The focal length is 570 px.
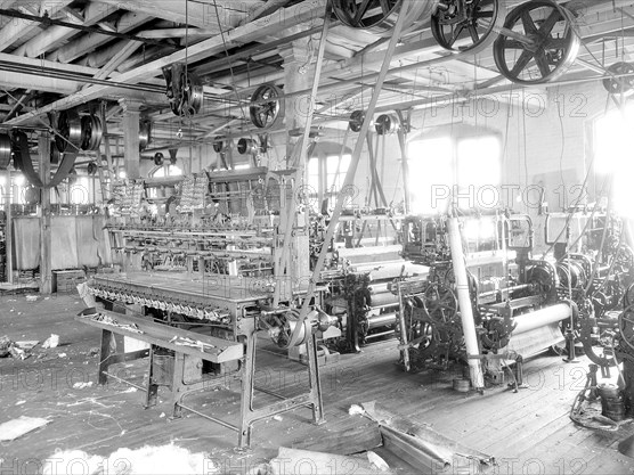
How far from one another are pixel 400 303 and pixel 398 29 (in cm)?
336

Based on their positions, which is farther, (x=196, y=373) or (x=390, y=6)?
(x=196, y=373)

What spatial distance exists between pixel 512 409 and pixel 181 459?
2.57 metres

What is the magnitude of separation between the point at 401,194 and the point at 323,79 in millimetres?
5510

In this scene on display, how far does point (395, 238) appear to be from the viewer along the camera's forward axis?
9.62 meters

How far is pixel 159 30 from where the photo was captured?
6.59 m

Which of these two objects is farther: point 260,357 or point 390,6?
point 260,357

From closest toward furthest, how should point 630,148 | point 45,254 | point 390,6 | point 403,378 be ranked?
point 390,6 → point 403,378 → point 630,148 → point 45,254

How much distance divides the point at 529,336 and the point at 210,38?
466 centimetres

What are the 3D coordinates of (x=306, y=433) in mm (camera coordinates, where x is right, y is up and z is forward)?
(-77, -1388, 4011)

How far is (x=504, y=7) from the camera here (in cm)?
355

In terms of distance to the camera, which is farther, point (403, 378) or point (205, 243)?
point (403, 378)

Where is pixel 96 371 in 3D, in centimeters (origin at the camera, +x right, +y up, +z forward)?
(-217, -133, 558)

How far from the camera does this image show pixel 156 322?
459 cm

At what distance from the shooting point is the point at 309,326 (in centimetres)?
392

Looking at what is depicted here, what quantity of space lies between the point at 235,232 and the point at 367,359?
8.65ft

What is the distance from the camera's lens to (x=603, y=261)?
707 cm

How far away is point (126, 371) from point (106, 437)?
175 cm

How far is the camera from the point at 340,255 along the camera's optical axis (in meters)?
6.88

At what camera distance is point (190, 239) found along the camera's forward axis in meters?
4.55

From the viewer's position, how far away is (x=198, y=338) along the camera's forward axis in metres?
3.83

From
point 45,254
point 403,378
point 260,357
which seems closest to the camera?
point 403,378

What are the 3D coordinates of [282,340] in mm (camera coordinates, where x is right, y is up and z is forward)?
(-228, -673, 3714)
